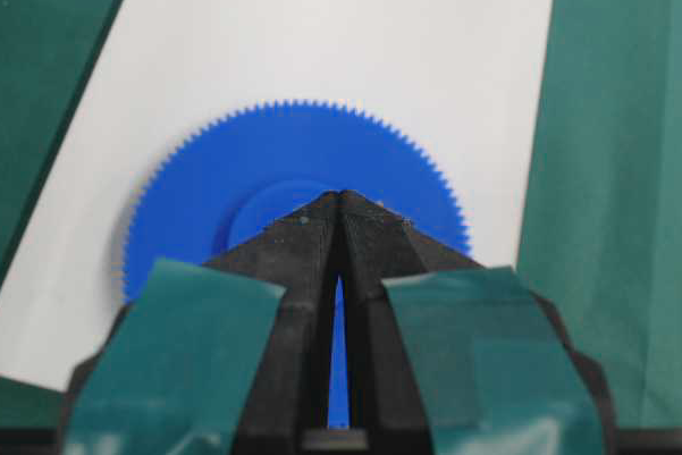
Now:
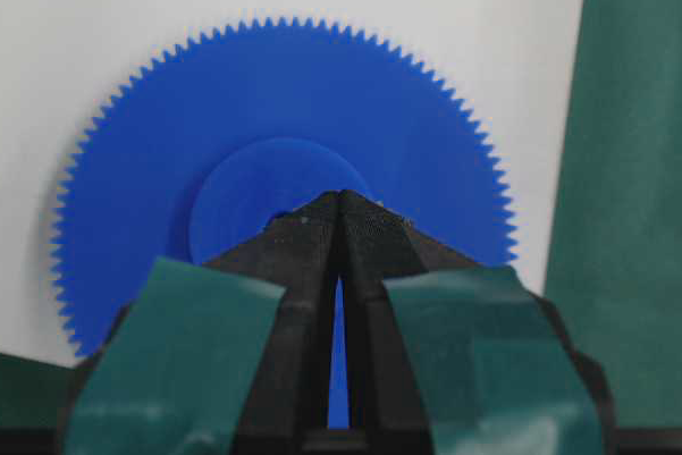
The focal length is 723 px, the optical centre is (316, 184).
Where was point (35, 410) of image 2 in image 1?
hidden
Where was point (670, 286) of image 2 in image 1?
[605, 363]
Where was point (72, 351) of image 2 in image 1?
hidden
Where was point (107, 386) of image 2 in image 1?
on the gripper
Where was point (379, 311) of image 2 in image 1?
on the gripper
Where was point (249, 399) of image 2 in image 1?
on the gripper
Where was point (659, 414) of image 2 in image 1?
out of view
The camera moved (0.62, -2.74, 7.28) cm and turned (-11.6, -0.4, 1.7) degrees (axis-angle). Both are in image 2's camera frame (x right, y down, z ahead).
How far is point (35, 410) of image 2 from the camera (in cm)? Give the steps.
Same point in image 1: hidden, so can't triangulate
Depth ≈ 23.6 cm
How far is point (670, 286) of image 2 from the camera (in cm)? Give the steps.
Same point in image 1: (605, 363)
Lens distortion: small
Without the rotation = (605, 363) rotated by (11.6, 0.4, -1.7) degrees = (606, 205)
Parallax in y = 205 - 286 = -81 px
Pixels from centre = 205 - 184 = 21 px
Depth = (focal length · move down - pixels from centre · move ahead) / parallax = (723 · (-2.74) - 21 · 7.28) / (-81) = (-1981.02 - 152.88) / (-81) = -2133.9 / (-81) = 26.3 cm
